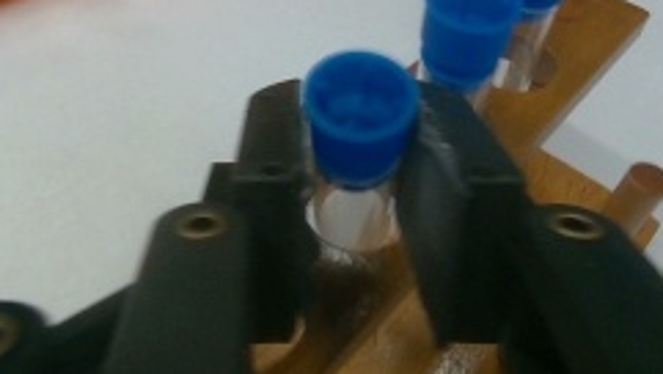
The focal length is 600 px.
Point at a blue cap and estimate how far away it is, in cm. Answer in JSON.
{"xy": [361, 94], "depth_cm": 8.6}
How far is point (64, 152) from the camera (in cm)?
24.1
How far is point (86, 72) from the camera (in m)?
0.273
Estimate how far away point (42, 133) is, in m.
0.248
